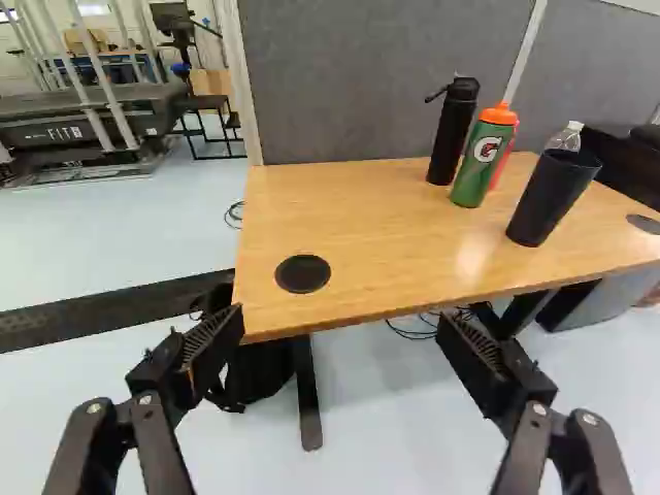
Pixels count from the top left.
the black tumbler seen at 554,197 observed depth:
42 cm.
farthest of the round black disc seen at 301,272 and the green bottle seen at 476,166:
The green bottle.
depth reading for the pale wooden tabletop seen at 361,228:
53 cm.
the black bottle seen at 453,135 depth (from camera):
62 cm.
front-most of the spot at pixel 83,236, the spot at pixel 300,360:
The spot at pixel 300,360.
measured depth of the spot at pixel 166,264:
146 cm.
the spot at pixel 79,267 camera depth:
142 cm.
